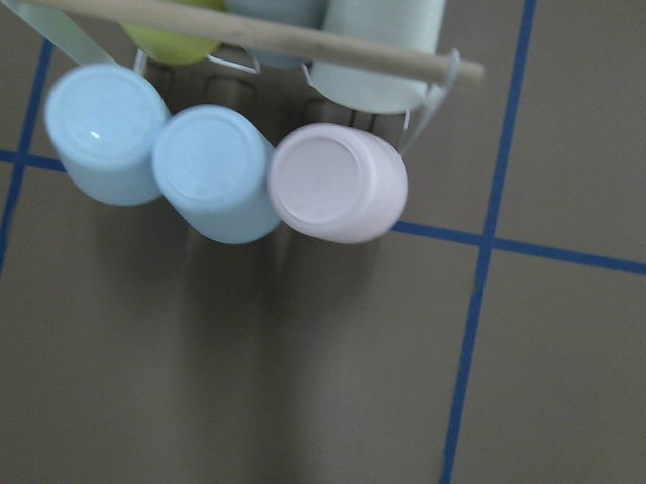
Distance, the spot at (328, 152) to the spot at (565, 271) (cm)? It's about 26.8 centimetres.
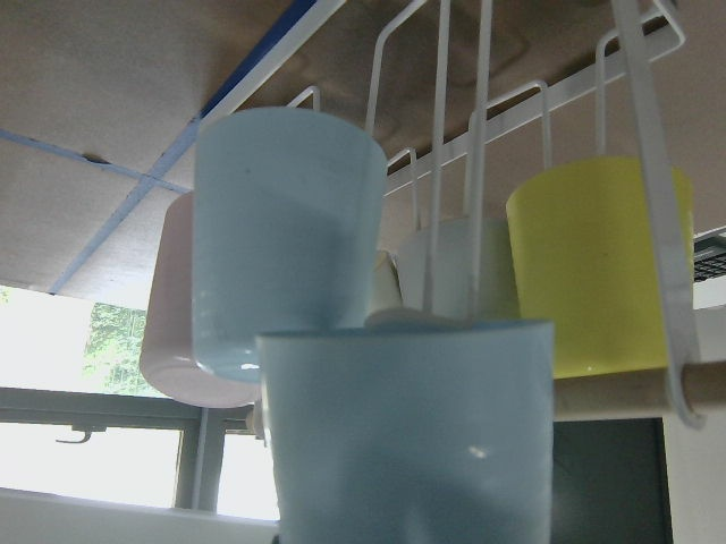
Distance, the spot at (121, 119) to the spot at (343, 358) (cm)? It's about 26.9 centimetres.
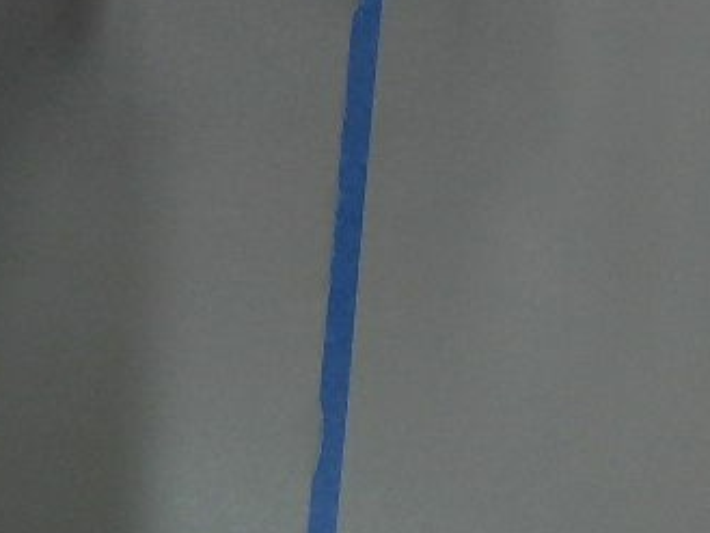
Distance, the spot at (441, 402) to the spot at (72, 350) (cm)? It's about 12.7 centimetres.
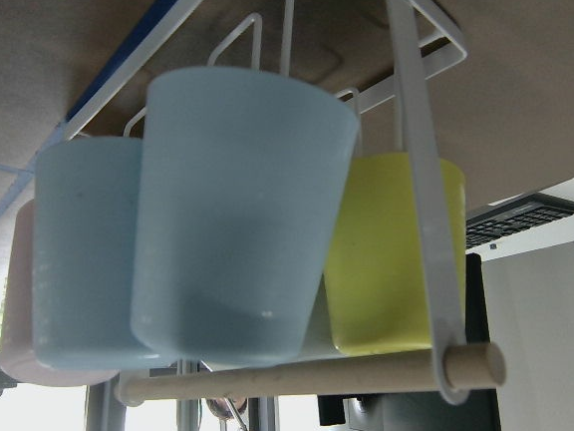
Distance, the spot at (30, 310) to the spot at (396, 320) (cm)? It's about 16.0 centimetres.
